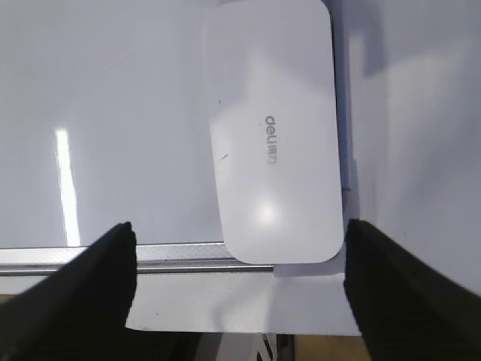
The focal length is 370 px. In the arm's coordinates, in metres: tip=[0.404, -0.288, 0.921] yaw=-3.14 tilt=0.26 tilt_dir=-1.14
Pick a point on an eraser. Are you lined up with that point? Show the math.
Eraser: pixel (273, 134)
Going straight down, the gripper lands at: (250, 192)
Offset right in the picture: about 0.011 m
Offset up in the picture: about 0.029 m
Picture right, in the arm's axes = (cos(yaw), sin(yaw)) = (cos(-3.14), sin(-3.14)) = (-1.000, -0.002)
Picture up, in the arm's axes = (-sin(yaw), cos(yaw)) = (0.002, -1.000)
Move = offset right * picture right + offset up * picture up = 0.011 * (-1.000, -0.002) + 0.029 * (0.002, -1.000) = (-0.011, -0.029) m
Target = tip + move = (0.404, -0.288) + (-0.011, -0.029) = (0.393, -0.317) m
Length of the move = sqrt((-0.011)^2 + (-0.029)^2) = 0.031 m
Lined up (within 0.02 m)? 0.031 >= 0.02, so no
